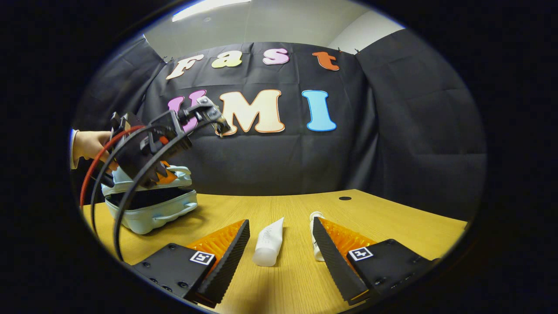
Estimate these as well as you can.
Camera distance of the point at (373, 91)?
0.854 metres.
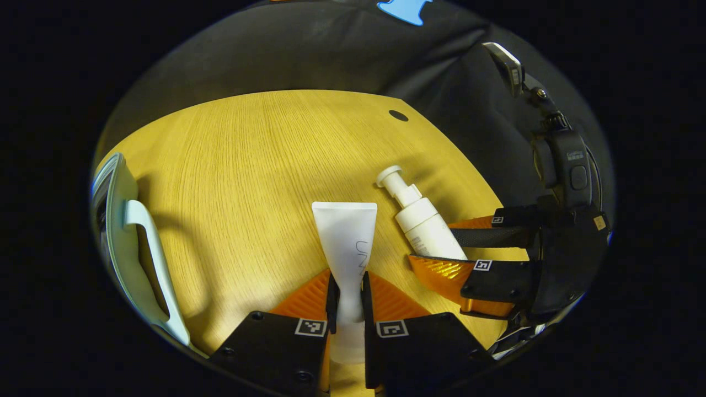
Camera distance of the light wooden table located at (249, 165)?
0.196 metres.
